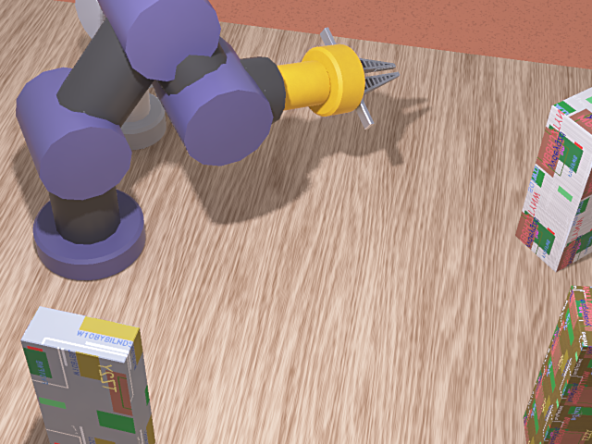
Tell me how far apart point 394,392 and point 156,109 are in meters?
0.499

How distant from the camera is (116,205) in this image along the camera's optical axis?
1093 millimetres

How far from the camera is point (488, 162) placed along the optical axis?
126.4 cm

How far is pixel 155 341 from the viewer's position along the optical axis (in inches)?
41.21

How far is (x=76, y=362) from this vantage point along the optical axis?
81.9cm

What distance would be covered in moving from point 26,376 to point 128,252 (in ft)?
0.586

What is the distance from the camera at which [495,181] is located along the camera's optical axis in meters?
1.238

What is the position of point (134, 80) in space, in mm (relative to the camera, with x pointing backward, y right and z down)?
(-963, -160, -141)

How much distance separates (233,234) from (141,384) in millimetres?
327

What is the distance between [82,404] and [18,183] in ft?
1.415

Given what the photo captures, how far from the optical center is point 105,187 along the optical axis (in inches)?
40.30

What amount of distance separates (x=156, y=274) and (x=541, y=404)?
1.485 ft

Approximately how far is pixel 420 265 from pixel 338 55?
0.860 feet

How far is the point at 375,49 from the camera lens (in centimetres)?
142.8

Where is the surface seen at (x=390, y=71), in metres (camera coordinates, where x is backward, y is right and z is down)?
(-1.391, 0.136, -0.216)

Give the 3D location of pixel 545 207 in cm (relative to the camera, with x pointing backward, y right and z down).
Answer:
(-110.2, 28.4, -1.6)

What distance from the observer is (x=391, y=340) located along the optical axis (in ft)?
3.469

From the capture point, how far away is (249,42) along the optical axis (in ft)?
4.693
